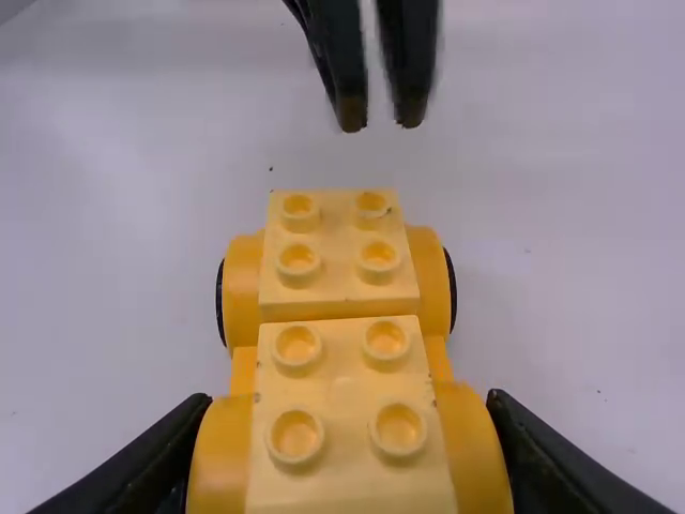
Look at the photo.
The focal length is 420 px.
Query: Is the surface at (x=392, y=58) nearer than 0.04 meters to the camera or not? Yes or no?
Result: no
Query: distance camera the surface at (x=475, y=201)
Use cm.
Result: Estimated at 16.5 centimeters.
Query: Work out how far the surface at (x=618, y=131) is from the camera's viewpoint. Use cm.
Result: 19.4 centimeters, roughly.
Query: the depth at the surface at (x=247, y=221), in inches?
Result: 6.4 inches or so.
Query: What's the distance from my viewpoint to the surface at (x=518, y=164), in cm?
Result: Approximately 18.0 centimeters.
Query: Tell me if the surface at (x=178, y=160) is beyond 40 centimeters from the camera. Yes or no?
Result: no
